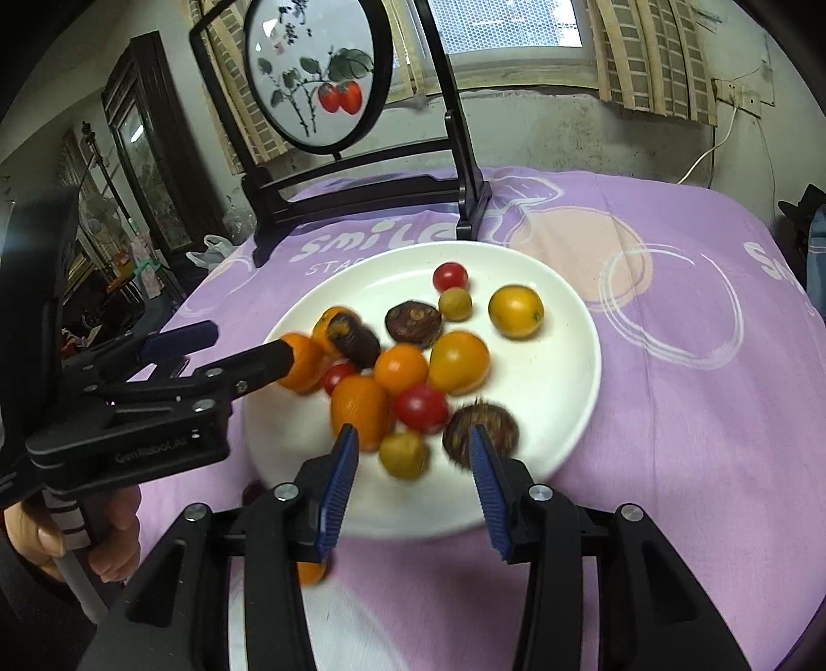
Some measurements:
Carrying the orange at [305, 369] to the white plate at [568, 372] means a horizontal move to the right in the frame.
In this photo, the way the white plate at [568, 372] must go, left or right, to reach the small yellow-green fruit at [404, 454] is left.
